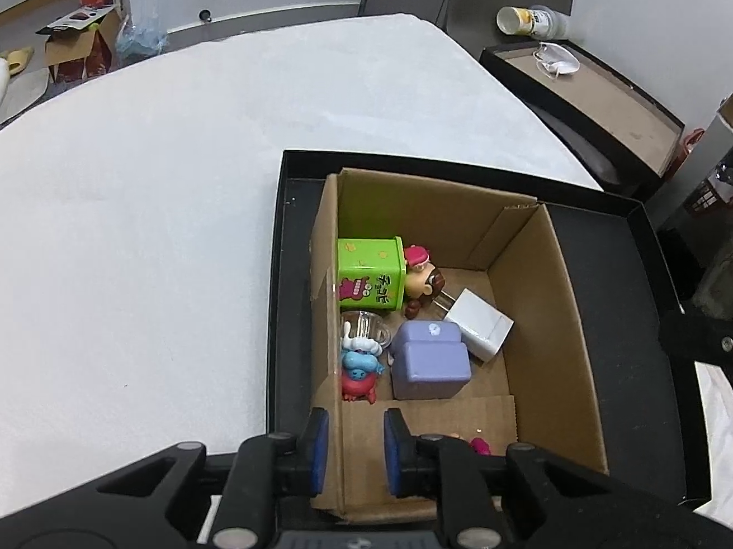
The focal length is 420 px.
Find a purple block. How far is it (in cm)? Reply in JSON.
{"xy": [432, 360], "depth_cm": 26.0}
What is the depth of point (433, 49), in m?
0.529
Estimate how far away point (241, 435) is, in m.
0.269
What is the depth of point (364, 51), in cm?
49.7
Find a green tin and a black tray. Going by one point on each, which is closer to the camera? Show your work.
Green tin: pixel (370, 280), depth ≈ 27.3 cm
Black tray: pixel (636, 304), depth ≈ 38.2 cm
Comparison: 27.3 < 38.2
Closer to the camera: green tin
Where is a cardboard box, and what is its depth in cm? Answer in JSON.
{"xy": [552, 304], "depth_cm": 26.1}
